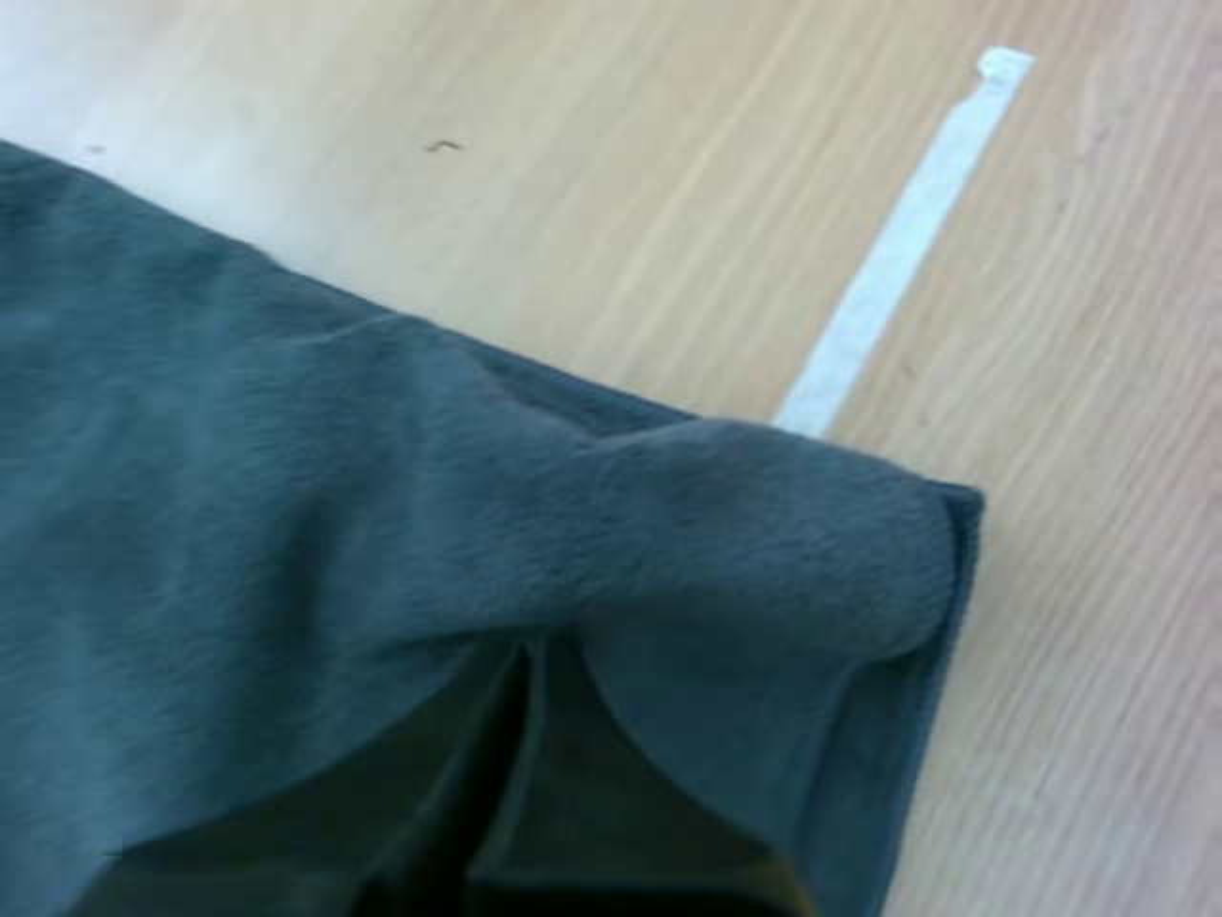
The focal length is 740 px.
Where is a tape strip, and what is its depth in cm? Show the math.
Position in the image: (829, 373)
Opposite edges: (883, 229), (926, 253)
Apparent size = √((926 - 883)² + (253 - 229)²) = 49 px
Actual size ≈ 1.2 cm
Depth = focal length · actual size / apparent size = 740 · 1.2 / 49 = 18.1 cm
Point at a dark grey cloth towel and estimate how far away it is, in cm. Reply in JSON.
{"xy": [277, 488], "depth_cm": 16.5}
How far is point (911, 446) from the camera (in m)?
0.17
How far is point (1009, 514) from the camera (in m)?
0.16
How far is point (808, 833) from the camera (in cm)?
14.3
